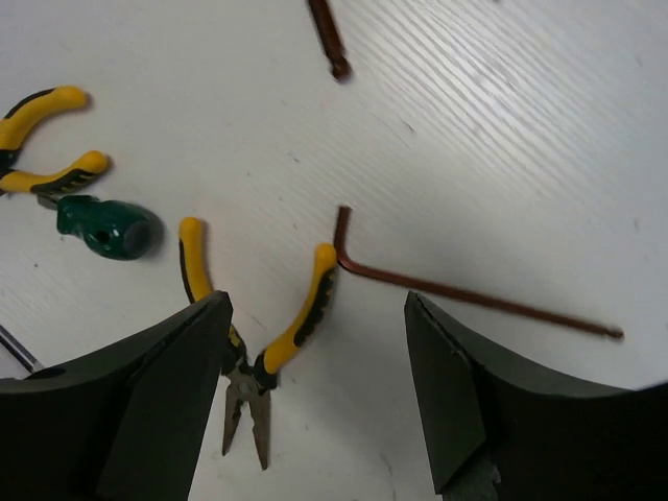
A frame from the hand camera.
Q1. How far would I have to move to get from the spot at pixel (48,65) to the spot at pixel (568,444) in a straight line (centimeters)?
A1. 31.9 cm

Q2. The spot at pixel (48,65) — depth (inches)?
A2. 9.8 in

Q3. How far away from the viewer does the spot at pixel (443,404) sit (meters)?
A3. 0.103 m

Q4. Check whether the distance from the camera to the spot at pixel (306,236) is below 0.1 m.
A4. no

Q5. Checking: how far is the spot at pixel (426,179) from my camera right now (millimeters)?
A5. 201 mm

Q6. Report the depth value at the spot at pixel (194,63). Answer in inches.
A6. 8.8 in

